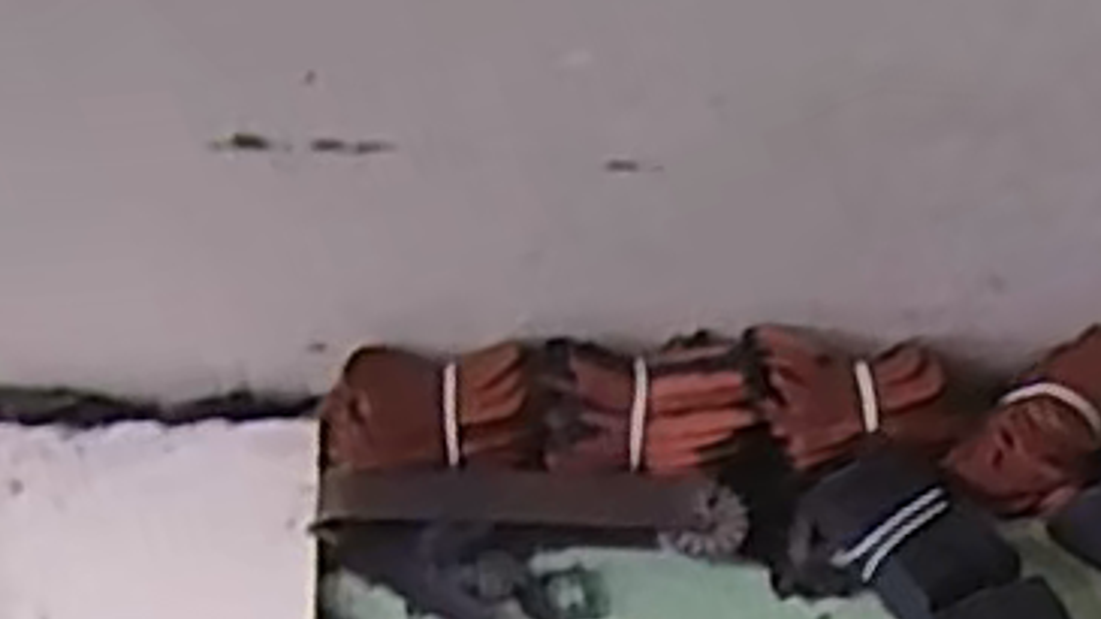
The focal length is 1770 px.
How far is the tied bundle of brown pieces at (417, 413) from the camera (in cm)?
65.0
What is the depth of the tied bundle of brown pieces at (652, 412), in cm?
65.7
